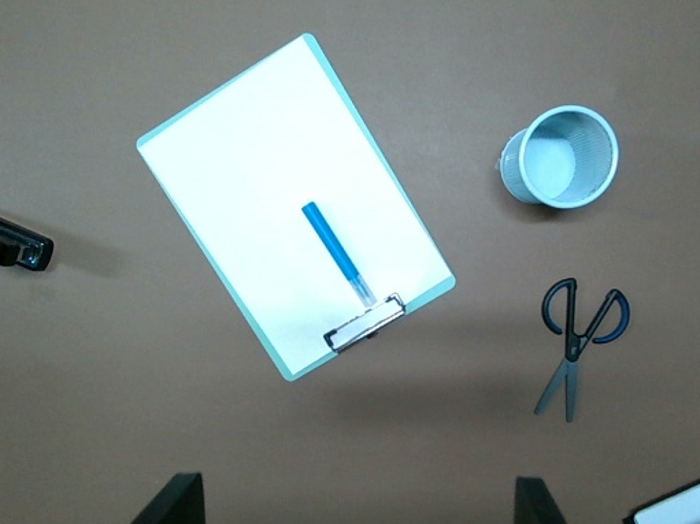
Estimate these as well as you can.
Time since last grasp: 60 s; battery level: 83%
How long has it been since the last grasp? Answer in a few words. 60 seconds
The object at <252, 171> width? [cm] 22.1 centimeters
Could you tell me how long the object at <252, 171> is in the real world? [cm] 31.0 centimeters
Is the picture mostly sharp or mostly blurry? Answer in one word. Sharp
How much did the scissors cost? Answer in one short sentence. The photo can't tell me what the scissors cost.
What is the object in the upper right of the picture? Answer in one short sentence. It is a light-coloured, round mesh cup, like a pen holder.
